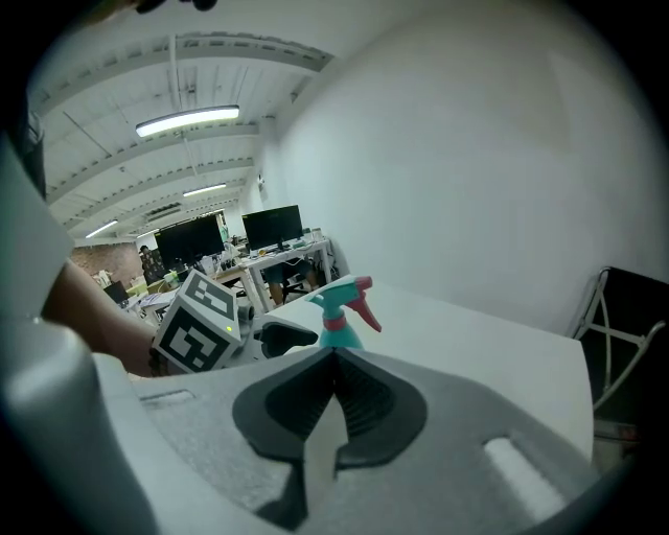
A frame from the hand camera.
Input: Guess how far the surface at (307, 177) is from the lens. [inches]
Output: 69.7 in
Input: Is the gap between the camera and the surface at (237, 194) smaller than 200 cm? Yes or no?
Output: No
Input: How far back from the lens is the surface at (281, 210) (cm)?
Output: 154.7 cm
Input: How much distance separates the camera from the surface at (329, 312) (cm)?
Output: 19.1 cm
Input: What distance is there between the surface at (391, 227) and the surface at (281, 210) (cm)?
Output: 111.0 cm
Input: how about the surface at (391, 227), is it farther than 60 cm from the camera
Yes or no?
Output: Yes
